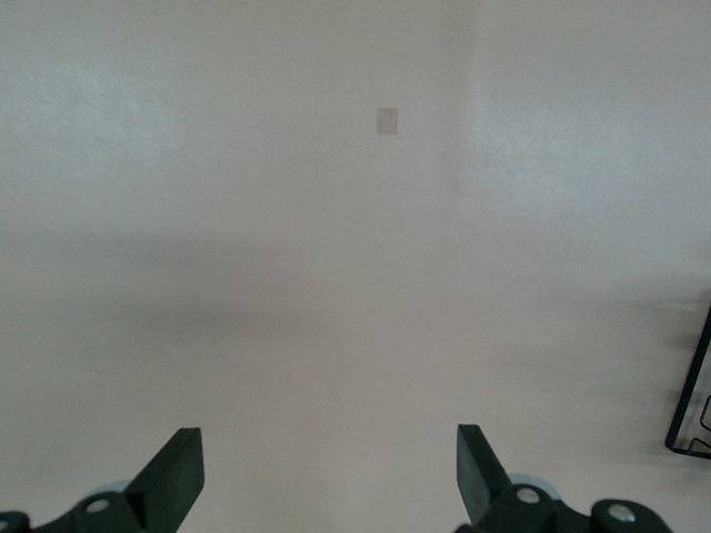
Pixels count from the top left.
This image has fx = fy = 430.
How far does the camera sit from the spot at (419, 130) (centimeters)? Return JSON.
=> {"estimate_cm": 50.6}
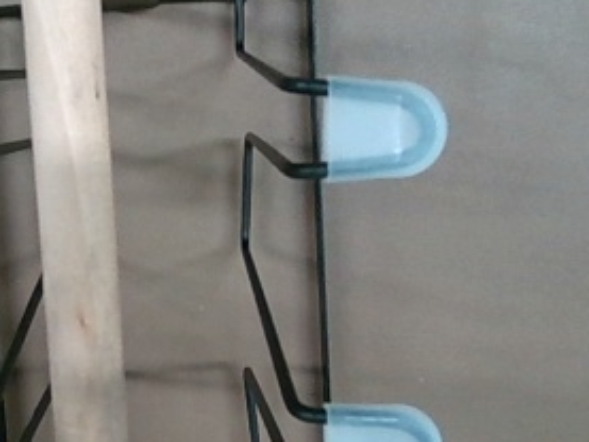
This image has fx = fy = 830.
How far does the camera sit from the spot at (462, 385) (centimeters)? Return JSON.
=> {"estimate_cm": 33.5}
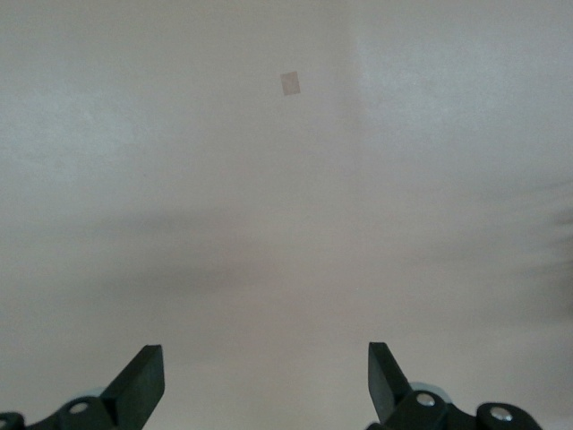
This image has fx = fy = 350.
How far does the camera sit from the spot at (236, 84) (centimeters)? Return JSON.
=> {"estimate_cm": 49.0}
